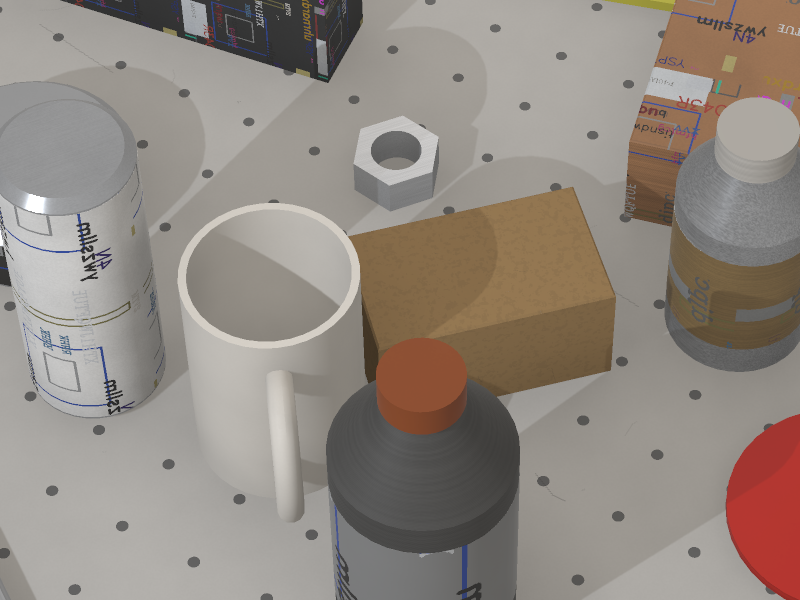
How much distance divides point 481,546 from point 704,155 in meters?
0.18

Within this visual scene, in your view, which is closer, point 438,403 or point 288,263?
point 438,403

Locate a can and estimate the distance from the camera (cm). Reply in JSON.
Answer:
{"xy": [80, 257], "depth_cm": 103.7}

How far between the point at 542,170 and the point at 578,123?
0.03 metres

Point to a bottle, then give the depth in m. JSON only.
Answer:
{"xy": [738, 241], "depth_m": 1.067}

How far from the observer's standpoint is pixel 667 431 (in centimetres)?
111.5

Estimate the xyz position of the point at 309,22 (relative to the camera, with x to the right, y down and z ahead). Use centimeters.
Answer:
(-3.7, -11.4, 119.5)

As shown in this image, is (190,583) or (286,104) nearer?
(190,583)

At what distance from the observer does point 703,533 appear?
108.7 centimetres

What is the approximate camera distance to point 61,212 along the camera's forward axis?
3.336ft

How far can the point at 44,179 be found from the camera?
1021 millimetres

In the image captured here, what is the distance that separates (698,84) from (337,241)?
184 millimetres

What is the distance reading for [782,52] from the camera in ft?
3.82

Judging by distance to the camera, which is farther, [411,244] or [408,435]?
[411,244]

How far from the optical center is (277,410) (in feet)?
3.35

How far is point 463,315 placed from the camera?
1.09m

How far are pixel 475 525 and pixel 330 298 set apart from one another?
0.14m

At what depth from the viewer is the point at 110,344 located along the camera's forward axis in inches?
42.63

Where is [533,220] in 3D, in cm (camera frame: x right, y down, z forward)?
(5.1, -3.0, 111.4)
